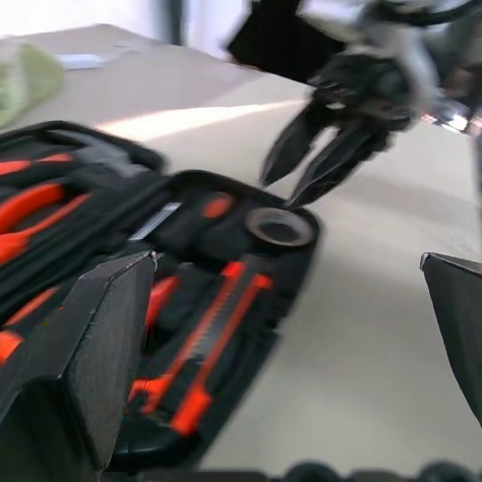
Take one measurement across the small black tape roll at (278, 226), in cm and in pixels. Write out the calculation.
True span ≈ 5.0 cm
Endpoints: (247, 218), (313, 237)
Apparent span = √((313 - 247)² + (237 - 218)²) = 69 px
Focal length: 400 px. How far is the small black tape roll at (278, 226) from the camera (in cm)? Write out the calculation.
Depth = focal length × true span / apparent span = 400 × 5.0 / 69 = 29.0 cm
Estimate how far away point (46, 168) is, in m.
0.285
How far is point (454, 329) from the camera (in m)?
0.088
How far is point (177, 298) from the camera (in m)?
0.225
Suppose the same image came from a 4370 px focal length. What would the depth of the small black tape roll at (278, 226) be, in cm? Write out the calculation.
Depth = focal length × true span / apparent span = 4370 × 5.0 / 69 = 316.7 cm
